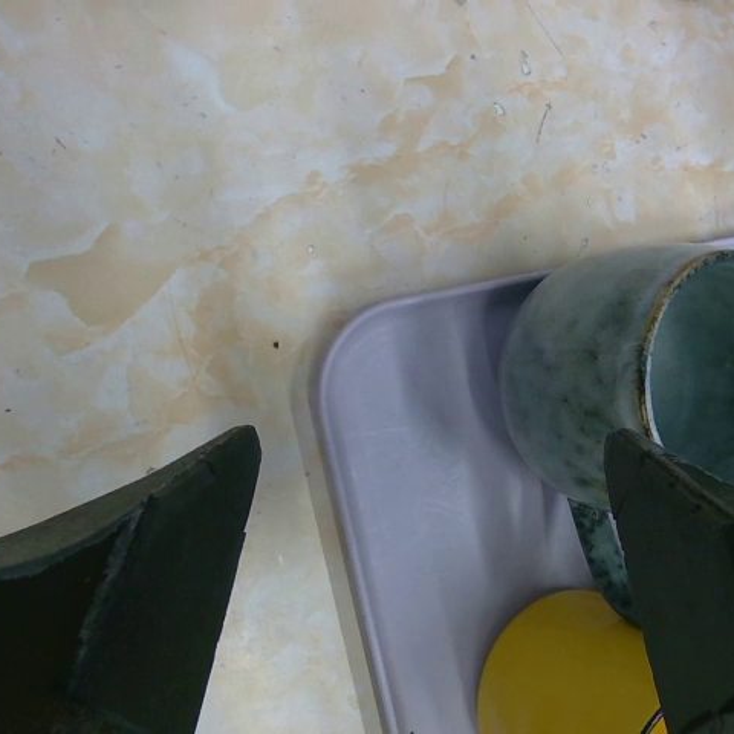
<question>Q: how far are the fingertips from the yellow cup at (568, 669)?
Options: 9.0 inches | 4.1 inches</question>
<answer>4.1 inches</answer>
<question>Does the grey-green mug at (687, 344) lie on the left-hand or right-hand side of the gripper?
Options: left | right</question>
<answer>right</answer>
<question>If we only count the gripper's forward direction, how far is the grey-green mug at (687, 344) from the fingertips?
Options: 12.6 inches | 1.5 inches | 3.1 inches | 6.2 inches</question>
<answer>3.1 inches</answer>
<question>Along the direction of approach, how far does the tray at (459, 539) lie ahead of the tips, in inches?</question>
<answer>0.7 inches.</answer>
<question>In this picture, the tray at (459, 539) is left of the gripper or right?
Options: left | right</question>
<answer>right</answer>
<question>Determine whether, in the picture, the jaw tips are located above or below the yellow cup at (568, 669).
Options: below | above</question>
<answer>above</answer>
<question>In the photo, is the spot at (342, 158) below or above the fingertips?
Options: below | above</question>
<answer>above</answer>
